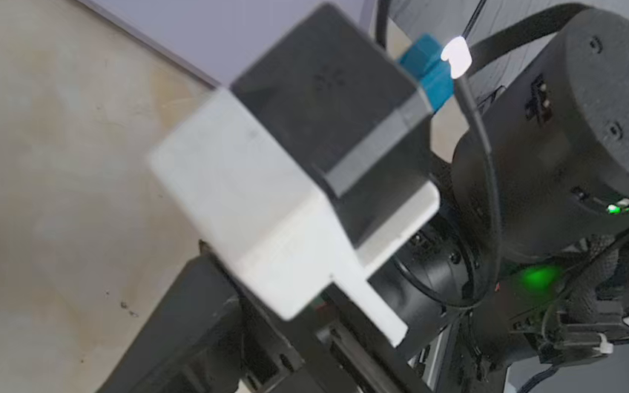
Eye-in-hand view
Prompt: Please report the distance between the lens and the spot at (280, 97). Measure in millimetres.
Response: 95

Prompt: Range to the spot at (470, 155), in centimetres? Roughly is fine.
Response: 17

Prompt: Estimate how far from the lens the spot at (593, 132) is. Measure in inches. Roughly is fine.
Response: 5

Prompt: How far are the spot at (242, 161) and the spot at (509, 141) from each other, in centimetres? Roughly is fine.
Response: 10

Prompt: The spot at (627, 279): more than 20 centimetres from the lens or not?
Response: Yep

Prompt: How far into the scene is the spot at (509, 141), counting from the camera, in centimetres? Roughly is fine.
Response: 16

